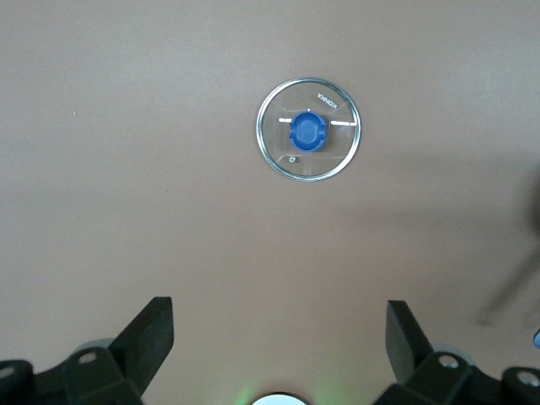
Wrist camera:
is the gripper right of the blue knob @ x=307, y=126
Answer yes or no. no
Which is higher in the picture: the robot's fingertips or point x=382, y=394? the robot's fingertips
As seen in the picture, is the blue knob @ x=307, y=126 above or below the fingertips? above
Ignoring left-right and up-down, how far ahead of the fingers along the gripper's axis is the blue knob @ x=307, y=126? about 39.6 cm
